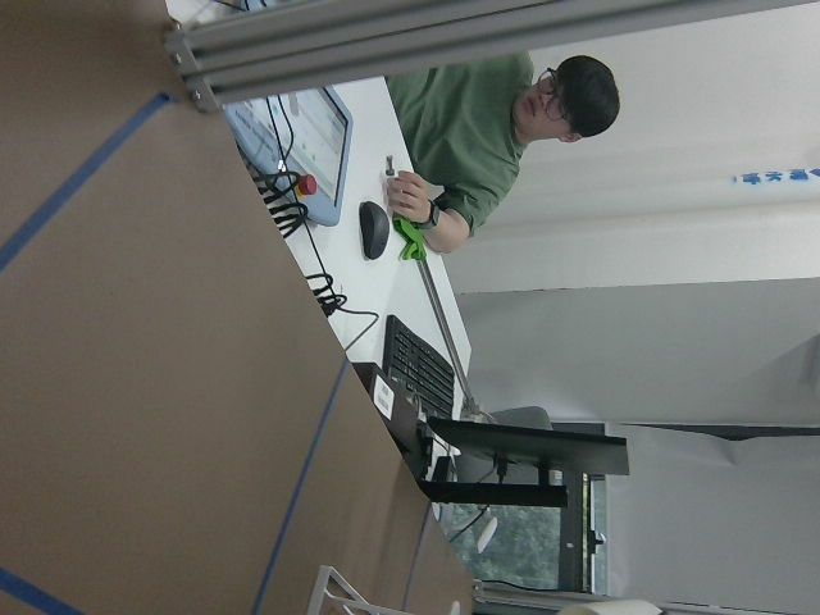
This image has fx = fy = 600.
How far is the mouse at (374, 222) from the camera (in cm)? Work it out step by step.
Actual size ≈ 10.2 cm
Opposite edges: (372, 202), (378, 256)
Apparent size = sqrt((378 - 372)^2 + (256 - 202)^2) = 54 px
Depth = focal length * actual size / apparent size = 600 * 10.2 / 54 = 113.3 cm
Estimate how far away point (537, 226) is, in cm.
256.9
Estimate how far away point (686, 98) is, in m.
2.366
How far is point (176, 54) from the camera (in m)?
0.492
